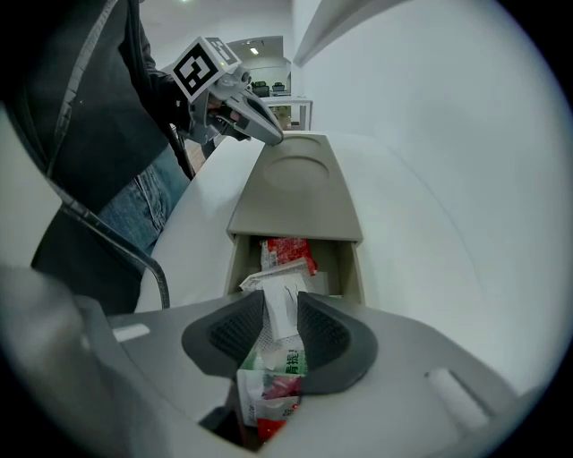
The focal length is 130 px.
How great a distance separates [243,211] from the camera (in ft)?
0.404

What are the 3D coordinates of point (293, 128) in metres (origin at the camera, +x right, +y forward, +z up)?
(0.191, 2.641, 2.186)

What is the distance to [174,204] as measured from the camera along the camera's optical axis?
0.222 m

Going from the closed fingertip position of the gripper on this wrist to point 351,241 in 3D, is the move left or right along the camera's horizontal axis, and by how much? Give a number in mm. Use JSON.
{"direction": "right", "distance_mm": 66}

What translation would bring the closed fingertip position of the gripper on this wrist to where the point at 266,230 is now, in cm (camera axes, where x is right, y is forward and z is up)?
(-0.8, 0.4, 4.9)

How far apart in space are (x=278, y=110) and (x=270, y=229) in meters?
4.215

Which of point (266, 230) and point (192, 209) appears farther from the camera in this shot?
point (192, 209)

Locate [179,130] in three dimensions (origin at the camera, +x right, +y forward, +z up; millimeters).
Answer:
(-192, 179, 176)

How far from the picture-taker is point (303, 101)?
4.671ft

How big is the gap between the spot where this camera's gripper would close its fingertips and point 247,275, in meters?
0.048

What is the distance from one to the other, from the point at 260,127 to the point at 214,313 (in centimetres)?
22.2

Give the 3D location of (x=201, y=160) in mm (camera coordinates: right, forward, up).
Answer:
(-1524, 2129, 1209)

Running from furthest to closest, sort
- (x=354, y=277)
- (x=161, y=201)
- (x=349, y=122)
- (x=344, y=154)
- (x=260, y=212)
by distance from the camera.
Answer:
(x=349, y=122) > (x=344, y=154) > (x=161, y=201) > (x=260, y=212) > (x=354, y=277)

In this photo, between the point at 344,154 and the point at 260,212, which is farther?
the point at 344,154

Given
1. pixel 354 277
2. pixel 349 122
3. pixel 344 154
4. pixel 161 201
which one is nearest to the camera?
pixel 354 277

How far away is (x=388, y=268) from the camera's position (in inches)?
5.94

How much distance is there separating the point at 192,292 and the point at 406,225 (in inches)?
13.50

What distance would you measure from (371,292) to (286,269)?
0.352 ft

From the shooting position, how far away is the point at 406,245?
16.8cm

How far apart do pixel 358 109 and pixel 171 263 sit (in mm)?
922

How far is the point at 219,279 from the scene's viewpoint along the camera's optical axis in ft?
0.499

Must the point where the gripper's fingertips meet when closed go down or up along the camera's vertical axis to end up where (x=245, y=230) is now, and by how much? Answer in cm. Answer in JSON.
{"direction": "up", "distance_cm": 4.9}

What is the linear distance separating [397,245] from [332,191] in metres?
0.141

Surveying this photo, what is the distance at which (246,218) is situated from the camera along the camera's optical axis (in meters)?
0.118

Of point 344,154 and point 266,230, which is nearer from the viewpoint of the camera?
point 266,230

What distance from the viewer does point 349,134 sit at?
0.441m

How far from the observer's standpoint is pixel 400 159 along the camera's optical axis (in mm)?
336
